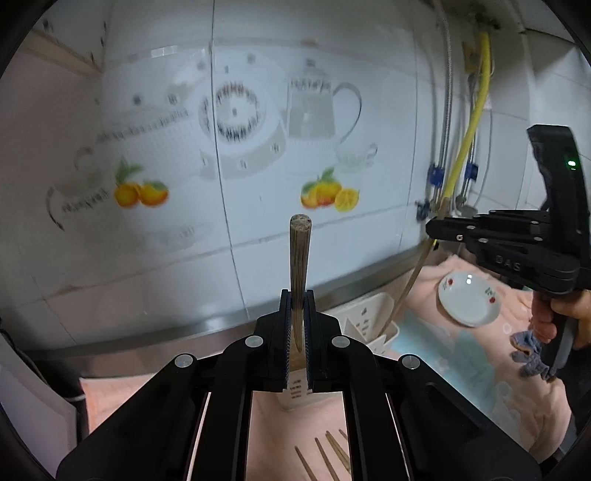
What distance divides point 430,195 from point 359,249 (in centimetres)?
19.6

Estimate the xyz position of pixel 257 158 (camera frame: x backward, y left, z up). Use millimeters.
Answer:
(-245, 46, 93)

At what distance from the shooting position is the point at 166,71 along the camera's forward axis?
154mm

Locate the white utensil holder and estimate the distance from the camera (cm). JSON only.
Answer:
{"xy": [372, 326], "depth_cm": 34.0}

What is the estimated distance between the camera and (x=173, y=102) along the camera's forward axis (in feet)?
0.575

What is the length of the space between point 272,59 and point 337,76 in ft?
0.291

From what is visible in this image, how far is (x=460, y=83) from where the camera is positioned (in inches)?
12.85

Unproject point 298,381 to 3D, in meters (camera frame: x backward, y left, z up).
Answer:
(-0.229, -0.001, -0.166)

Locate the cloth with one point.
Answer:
(274, 441)

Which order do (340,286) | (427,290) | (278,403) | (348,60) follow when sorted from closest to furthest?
(348,60) < (278,403) < (340,286) < (427,290)

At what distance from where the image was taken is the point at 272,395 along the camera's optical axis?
0.997 ft

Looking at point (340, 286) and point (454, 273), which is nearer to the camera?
point (340, 286)

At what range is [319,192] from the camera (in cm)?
30.4

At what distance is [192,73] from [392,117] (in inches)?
11.36

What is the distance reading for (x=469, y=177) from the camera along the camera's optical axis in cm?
40.3

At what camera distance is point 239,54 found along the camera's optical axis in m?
0.178

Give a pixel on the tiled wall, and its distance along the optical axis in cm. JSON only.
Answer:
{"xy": [258, 166], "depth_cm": 25.0}

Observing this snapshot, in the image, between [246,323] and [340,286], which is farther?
[340,286]

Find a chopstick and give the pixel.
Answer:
(300,259)

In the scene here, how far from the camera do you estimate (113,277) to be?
0.719 ft

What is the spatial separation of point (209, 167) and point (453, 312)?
53.8cm
